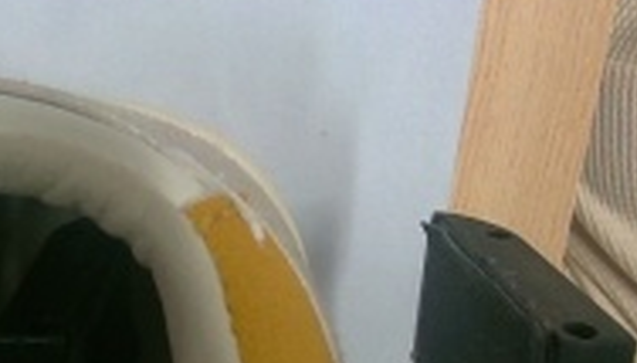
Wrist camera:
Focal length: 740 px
Q1. Looking at this photo, what's the depth of the spot at pixel (x=608, y=66)?
A1. about 0.233 m

Q2. Please report the distance between the lens and the spot at pixel (x=506, y=137).
A2. about 0.170 m

Q3. Using depth, how far is the spot at pixel (x=188, y=256) from the spot at pixel (x=357, y=218)?
A3. about 0.082 m

Q4. Relative to the spot at pixel (x=188, y=256), how far back does the spot at pixel (x=384, y=191) sit?
A4. about 0.079 m

Q5. camera to the spot at pixel (x=598, y=351) distance pls
A5. about 0.079 m

